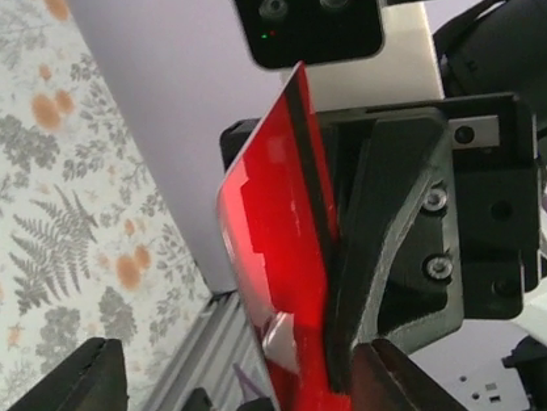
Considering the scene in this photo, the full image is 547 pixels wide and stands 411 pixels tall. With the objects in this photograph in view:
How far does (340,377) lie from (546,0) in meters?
0.186

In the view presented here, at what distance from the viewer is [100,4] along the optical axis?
74.8 centimetres

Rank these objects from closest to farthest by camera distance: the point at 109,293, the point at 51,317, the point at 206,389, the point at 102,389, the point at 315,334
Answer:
the point at 102,389 < the point at 315,334 < the point at 51,317 < the point at 109,293 < the point at 206,389

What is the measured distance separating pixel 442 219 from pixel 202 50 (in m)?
0.635

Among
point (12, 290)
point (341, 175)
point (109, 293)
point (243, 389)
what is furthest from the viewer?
point (243, 389)

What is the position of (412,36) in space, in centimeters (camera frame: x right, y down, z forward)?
(4.2, -5.2, 17.4)

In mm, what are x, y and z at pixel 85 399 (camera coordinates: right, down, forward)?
(-24, 25, 73)

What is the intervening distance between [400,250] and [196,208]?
2.243 ft

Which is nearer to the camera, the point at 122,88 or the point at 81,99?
the point at 81,99

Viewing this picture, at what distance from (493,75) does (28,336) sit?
1.347 feet

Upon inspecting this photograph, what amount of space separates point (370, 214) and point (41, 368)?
42.0cm

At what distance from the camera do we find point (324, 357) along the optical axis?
0.389 feet

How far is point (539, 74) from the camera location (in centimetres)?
22.7

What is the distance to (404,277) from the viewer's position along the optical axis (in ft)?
0.555

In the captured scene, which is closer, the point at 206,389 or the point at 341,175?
the point at 341,175

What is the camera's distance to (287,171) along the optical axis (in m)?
0.105

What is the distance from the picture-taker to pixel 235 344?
31.89 inches

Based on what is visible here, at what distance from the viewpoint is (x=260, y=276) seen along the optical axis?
91 millimetres

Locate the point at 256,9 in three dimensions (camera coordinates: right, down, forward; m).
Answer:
(-0.005, -0.059, 0.167)

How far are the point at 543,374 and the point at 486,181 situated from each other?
341 millimetres

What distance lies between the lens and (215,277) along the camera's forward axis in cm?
84.2

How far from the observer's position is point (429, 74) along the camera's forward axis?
0.184 meters

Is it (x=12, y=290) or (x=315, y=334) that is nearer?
(x=315, y=334)
